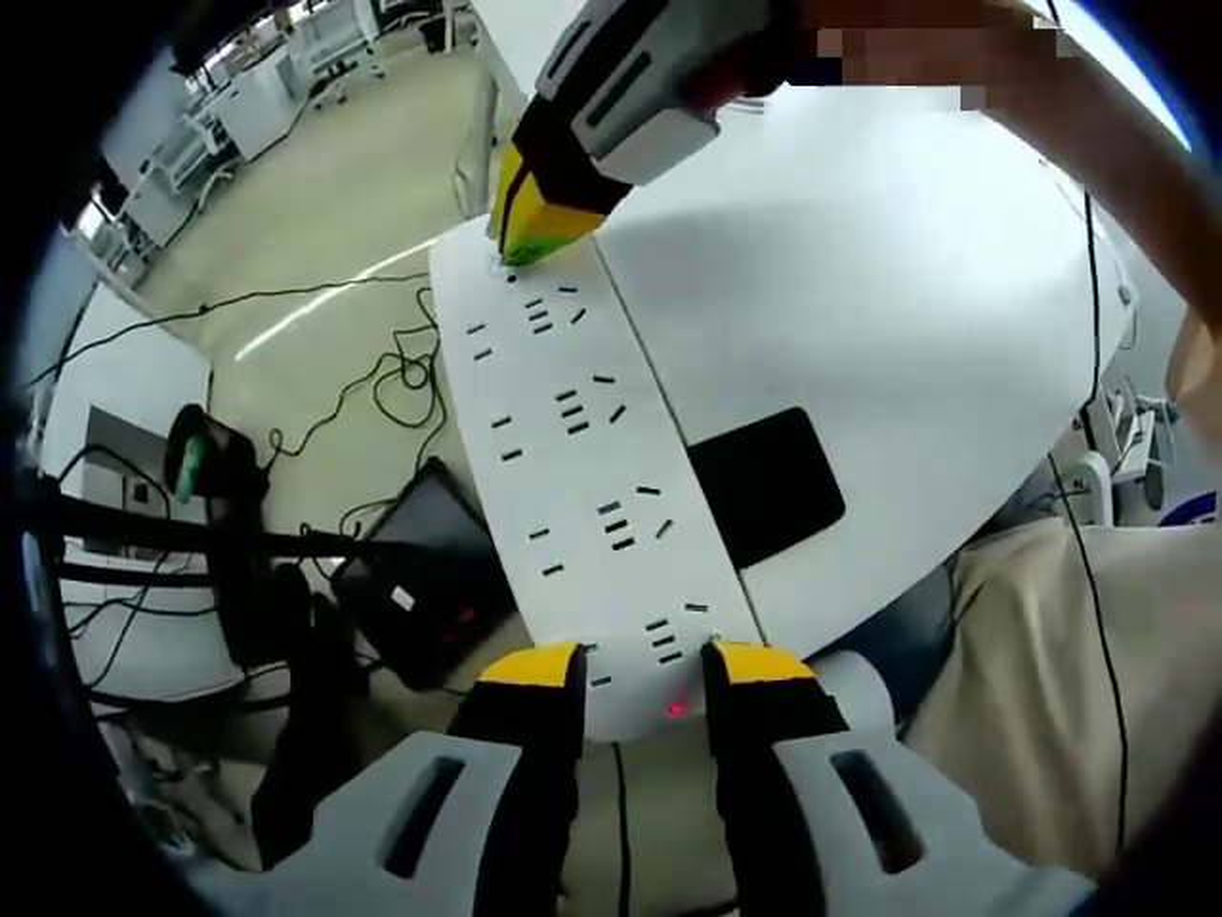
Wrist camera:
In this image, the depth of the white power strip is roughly five inches.
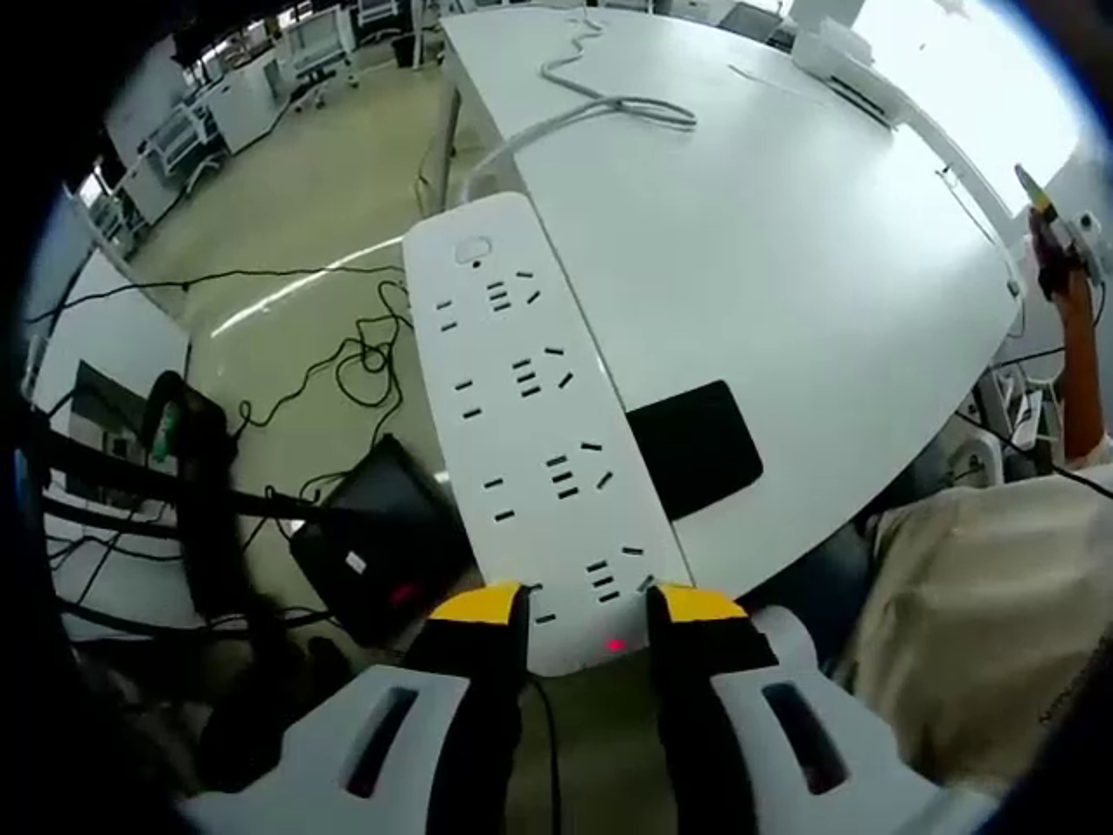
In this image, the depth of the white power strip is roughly five inches.
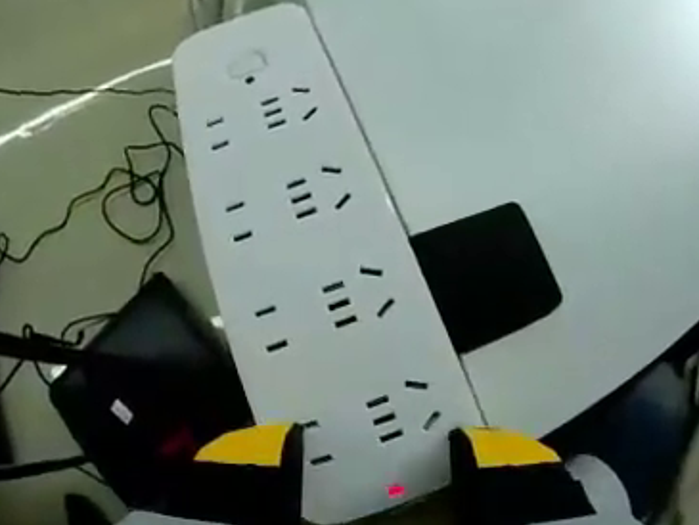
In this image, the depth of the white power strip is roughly five inches.
